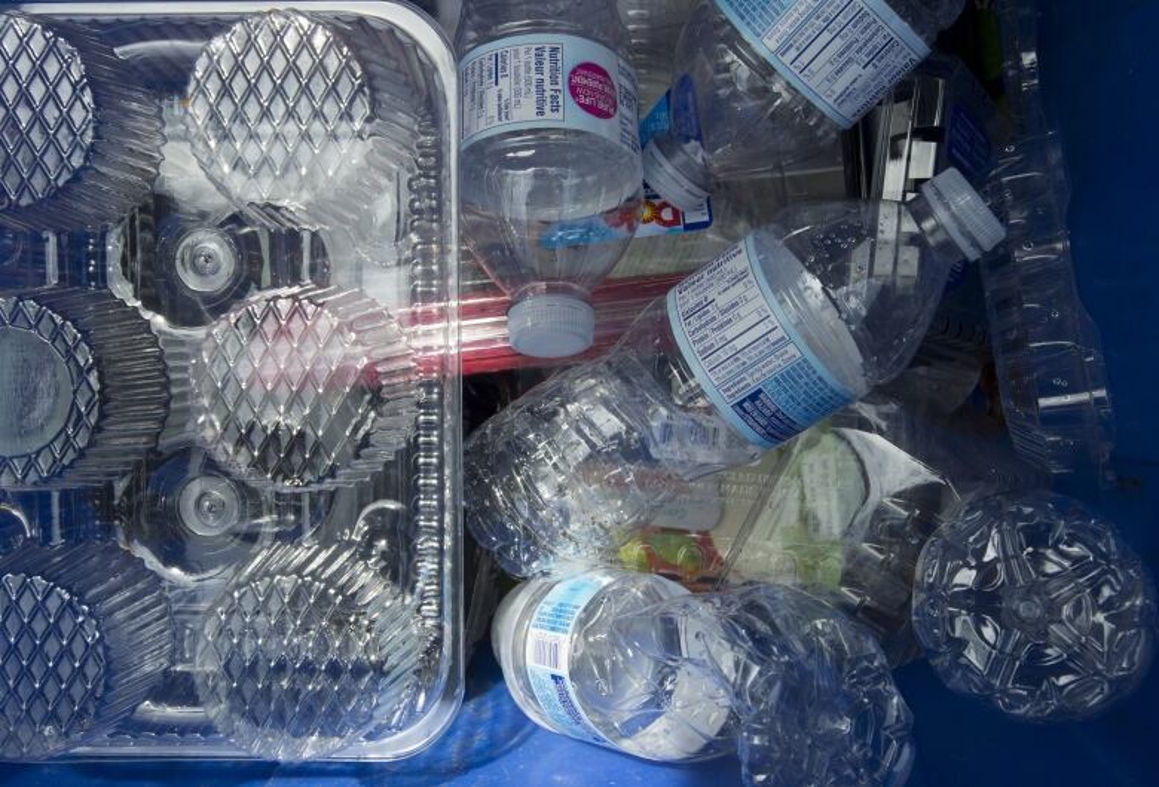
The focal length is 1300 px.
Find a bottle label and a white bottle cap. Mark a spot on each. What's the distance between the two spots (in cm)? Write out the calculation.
Bottle label: at (751, 351), depth ≈ 40.6 cm
White bottle cap: at (963, 214), depth ≈ 41.1 cm
Offset in the image plane ≈ 8.0 cm
Depth offset = 41.1 - 40.6 = 0.5 cm
Straight-line distance = √(offset in the image plane² + depth offset²) = √(8.0² + 0.5²) = 8.0 cm
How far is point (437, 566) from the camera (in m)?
0.470
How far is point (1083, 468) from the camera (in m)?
0.465
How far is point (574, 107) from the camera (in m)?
0.418
